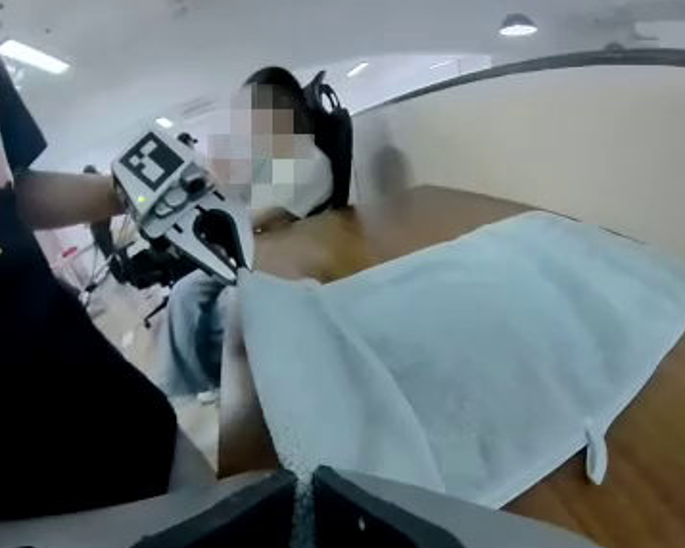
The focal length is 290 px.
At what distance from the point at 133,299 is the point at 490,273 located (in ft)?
10.43

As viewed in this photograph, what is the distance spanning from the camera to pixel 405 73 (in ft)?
14.73

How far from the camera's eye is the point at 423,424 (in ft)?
0.55

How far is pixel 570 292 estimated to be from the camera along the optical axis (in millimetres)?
260

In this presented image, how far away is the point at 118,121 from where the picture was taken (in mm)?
3411

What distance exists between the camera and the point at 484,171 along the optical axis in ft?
2.10

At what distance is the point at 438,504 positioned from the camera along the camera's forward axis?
6.9 centimetres

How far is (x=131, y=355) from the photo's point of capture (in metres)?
1.62

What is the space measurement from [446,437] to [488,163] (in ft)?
2.08

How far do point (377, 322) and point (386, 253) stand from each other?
0.678 ft

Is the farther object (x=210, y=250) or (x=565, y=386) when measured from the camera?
(x=210, y=250)

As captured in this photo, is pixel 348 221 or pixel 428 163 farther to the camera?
pixel 428 163

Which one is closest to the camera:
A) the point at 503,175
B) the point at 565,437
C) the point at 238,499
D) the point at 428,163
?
the point at 238,499

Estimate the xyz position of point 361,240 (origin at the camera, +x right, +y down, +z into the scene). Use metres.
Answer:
(0.035, -0.062, 0.537)

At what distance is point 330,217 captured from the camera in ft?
2.40

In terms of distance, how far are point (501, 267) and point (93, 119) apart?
204.00 inches

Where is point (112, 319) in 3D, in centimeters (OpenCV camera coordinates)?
(-221.4, 36.1, 226.1)

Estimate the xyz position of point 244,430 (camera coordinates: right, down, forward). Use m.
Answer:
(-0.072, 0.116, 0.188)

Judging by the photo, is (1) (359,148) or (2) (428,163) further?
(1) (359,148)

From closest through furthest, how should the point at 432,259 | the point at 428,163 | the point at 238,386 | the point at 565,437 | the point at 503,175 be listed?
1. the point at 565,437
2. the point at 238,386
3. the point at 432,259
4. the point at 503,175
5. the point at 428,163

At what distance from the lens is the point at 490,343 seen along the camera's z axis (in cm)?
21.7

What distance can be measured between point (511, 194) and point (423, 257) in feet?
1.19

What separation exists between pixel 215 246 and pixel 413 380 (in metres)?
0.28
